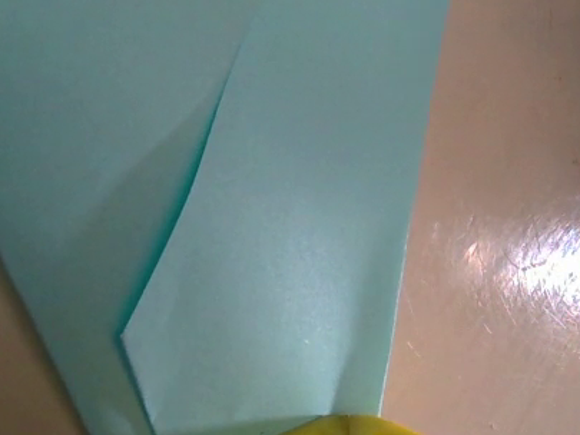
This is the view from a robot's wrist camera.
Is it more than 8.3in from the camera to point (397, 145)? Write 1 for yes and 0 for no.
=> 0
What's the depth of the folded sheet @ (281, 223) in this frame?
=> about 2.9in
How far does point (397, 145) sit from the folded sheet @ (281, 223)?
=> about 1.0in
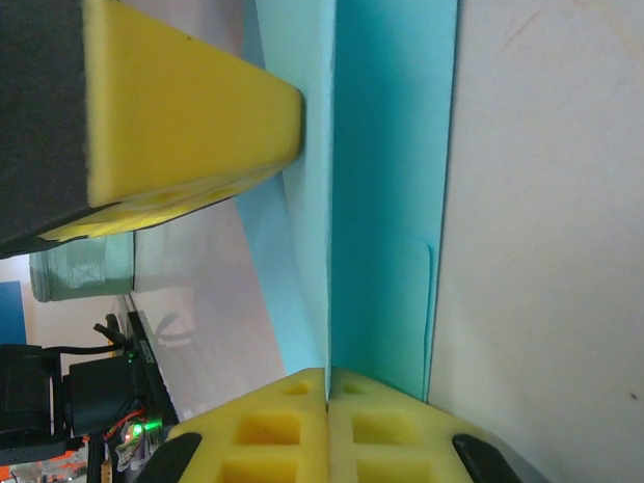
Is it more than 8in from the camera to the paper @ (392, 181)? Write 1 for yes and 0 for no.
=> 0
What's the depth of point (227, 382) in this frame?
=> about 7.5in
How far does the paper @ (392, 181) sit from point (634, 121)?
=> about 1.6in
